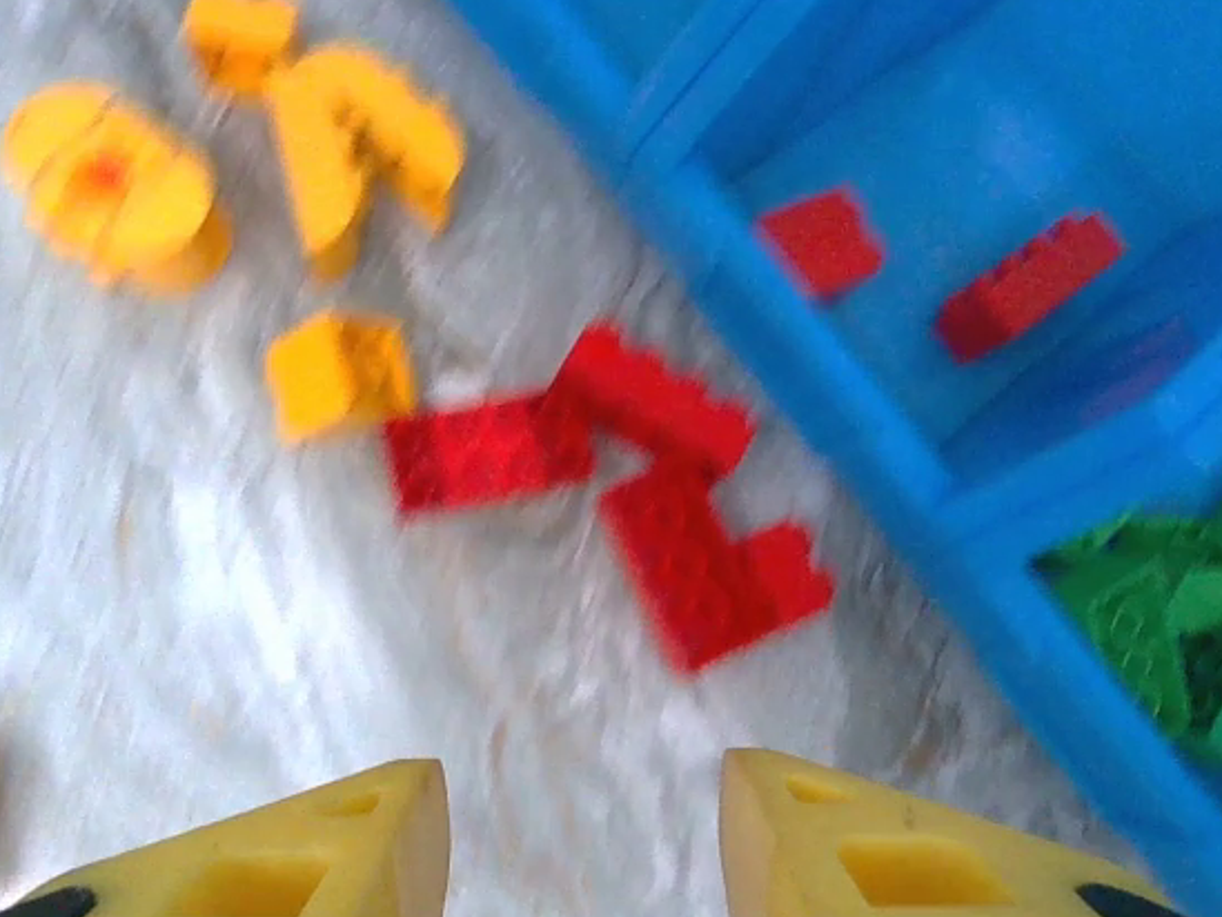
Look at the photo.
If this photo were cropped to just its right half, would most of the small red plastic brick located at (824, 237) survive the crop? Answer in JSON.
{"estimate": "yes"}
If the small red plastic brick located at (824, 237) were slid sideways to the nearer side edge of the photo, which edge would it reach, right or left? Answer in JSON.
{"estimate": "right"}
